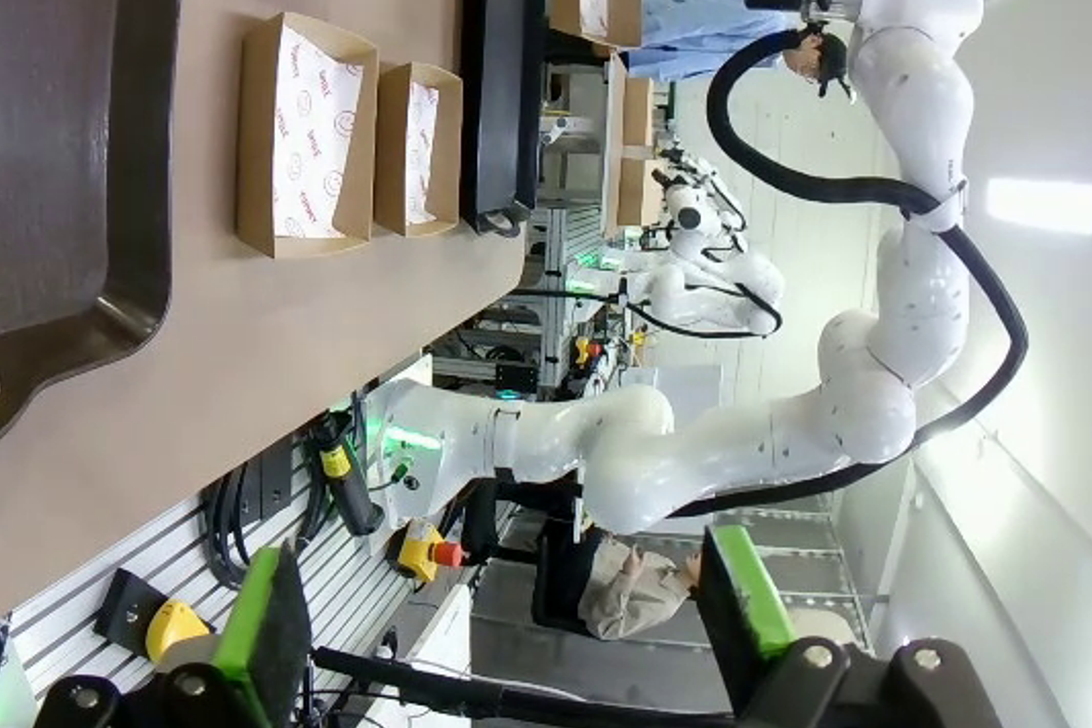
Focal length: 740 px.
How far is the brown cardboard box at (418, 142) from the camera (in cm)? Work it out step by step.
Physical size ≈ 15.6 cm
Opposite edges: (415, 237), (421, 64)
Size in the image = √((421 − 415)² + (237 − 64)²) = 173 px
Depth = focal length × physical size / size in the image = 740 × 15.6 / 173 = 66.7 cm
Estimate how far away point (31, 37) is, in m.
0.24
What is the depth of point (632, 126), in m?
2.67
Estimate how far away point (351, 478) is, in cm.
84.1
